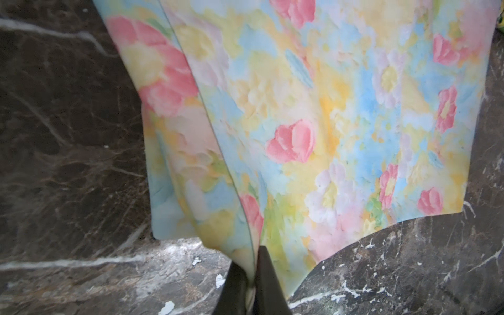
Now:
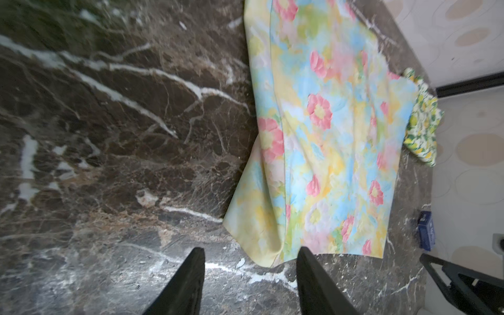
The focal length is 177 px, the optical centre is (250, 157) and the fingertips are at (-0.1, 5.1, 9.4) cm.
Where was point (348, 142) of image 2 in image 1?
[353, 40]
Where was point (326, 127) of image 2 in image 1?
[305, 19]
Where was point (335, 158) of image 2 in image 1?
[329, 81]
